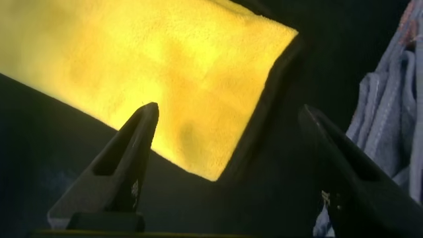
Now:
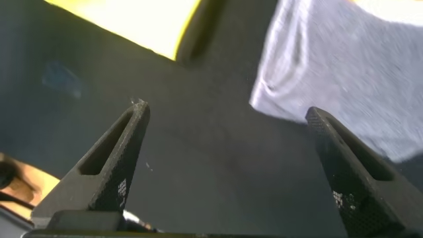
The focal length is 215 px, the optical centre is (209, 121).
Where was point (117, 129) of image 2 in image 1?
on the gripper
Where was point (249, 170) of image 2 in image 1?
out of view
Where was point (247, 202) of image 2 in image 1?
out of view
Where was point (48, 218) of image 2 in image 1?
on the gripper
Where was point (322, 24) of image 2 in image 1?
out of view
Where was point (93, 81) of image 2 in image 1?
hidden
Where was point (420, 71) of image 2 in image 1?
out of view
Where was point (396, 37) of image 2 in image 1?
out of view
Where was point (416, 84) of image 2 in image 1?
out of view
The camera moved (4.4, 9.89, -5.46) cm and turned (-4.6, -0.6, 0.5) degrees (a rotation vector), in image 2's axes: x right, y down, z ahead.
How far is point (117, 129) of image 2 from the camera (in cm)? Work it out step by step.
Same point in image 1: it moves with the camera, so can't triangulate
Estimated depth: about 9.8 cm
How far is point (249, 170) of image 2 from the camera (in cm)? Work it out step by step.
Same point in image 1: out of view, so can't triangulate
Estimated depth: about 26.0 cm
